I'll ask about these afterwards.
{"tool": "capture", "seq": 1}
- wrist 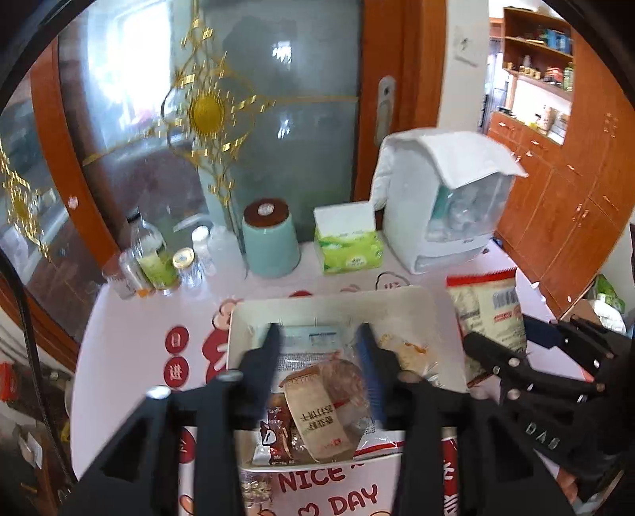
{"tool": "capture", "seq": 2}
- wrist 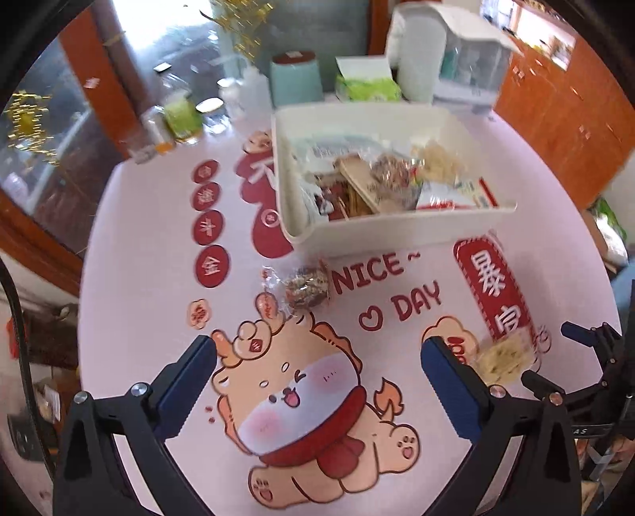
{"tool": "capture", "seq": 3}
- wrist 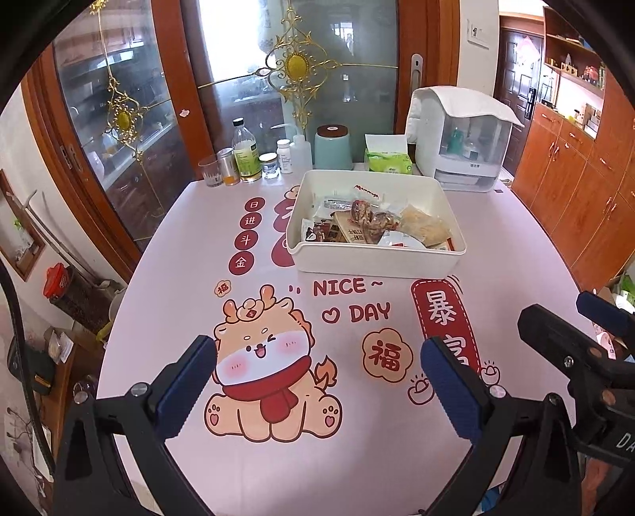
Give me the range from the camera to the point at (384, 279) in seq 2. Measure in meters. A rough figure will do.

0.29

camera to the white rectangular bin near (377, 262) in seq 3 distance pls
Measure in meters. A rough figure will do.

0.40

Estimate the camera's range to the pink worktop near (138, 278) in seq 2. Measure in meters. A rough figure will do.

0.31

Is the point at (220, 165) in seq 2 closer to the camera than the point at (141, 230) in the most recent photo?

yes

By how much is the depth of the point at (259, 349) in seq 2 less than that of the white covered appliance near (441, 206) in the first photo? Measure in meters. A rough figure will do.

0.14

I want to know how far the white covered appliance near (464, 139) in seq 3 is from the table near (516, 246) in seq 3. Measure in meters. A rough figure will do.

0.31

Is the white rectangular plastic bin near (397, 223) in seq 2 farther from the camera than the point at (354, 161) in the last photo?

no

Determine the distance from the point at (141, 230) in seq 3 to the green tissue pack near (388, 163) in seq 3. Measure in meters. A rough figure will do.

1.13

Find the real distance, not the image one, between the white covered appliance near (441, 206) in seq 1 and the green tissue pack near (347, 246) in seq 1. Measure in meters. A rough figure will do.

0.20

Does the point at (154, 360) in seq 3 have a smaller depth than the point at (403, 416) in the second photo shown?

no

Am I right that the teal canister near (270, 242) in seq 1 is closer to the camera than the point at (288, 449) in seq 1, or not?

no

